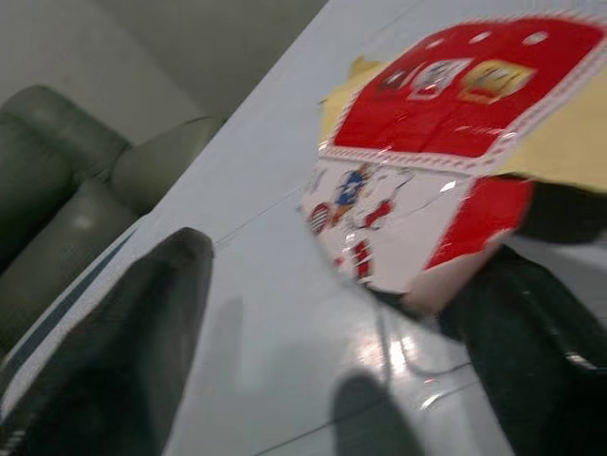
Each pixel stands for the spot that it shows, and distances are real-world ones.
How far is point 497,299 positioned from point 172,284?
0.064 meters

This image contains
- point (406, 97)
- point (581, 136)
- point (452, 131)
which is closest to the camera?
point (581, 136)

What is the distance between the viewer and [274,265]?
165 mm

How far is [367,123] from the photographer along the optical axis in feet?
0.515

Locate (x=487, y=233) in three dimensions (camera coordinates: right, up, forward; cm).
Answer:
(4.1, -0.2, 8.6)

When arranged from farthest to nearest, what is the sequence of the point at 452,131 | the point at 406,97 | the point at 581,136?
the point at 406,97
the point at 452,131
the point at 581,136

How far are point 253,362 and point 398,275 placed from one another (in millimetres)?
64

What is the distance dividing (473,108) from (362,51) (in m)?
0.163

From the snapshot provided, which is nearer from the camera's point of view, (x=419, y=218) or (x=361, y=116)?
(x=419, y=218)

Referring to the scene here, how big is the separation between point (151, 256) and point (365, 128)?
106mm

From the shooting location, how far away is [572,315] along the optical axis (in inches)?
2.53

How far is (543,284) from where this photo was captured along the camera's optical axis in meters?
0.071

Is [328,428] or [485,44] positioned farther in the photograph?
[485,44]

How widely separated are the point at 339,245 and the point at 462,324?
0.052m

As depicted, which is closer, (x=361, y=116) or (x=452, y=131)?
(x=452, y=131)

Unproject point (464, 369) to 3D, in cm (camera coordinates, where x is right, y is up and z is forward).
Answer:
(3.9, -3.5, 9.3)

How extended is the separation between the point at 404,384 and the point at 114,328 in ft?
0.242

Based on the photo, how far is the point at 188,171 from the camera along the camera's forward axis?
316 millimetres

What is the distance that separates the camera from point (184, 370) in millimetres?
80

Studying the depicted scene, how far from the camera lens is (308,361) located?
0.123 metres

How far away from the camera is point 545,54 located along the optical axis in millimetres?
112

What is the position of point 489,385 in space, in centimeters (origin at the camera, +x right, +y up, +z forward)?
(4.0, -3.5, 8.3)

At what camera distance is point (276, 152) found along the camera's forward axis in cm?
23.5
